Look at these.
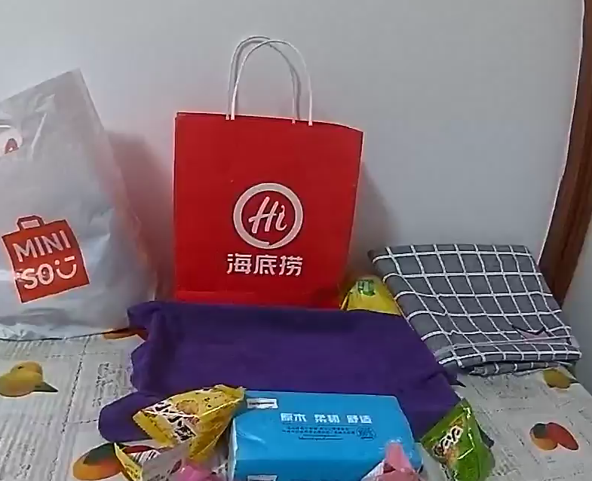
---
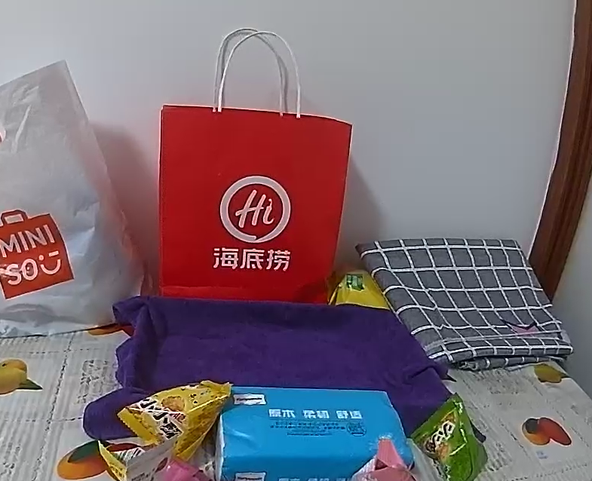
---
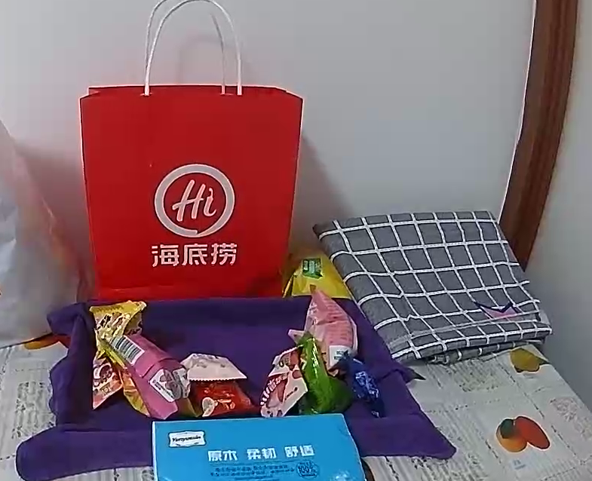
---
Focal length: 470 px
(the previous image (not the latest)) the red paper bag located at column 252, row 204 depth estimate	55.3cm
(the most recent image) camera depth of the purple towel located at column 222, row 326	52.8cm
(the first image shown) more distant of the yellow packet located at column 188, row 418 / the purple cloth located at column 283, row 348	the purple cloth
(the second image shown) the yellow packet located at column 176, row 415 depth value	32.3cm
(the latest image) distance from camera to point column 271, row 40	54.2cm
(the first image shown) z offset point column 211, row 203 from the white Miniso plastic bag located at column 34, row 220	8.8cm
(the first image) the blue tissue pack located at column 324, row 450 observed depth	32.4cm
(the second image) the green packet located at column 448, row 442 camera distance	37.3cm
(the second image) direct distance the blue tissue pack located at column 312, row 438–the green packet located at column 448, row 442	13.9cm
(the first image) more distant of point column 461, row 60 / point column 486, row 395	point column 461, row 60
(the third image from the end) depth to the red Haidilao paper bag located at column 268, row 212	56.5cm
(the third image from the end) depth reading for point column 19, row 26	50.0cm
